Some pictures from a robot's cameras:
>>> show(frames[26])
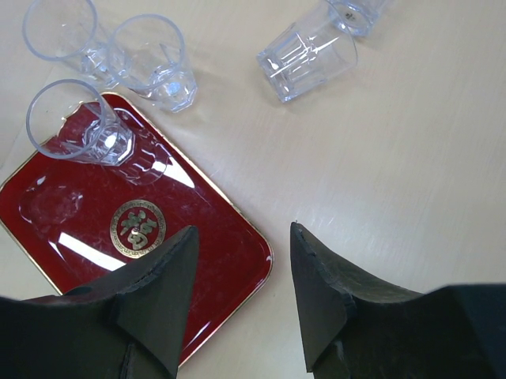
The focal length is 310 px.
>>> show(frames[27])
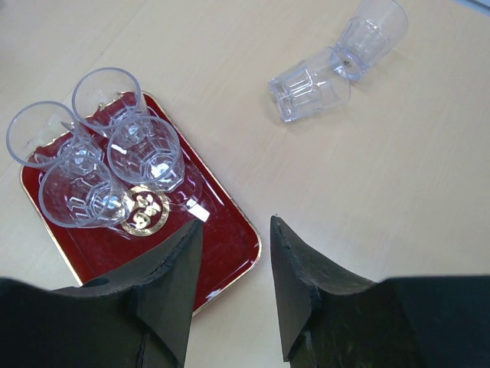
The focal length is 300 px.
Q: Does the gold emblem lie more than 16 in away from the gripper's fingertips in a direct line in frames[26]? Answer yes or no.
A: No.
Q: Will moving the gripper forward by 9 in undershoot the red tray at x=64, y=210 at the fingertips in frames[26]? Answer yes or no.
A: No.
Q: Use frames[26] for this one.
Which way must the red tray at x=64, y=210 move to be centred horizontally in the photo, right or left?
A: Right.
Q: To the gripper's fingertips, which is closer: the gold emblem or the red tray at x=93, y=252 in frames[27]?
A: The gold emblem.
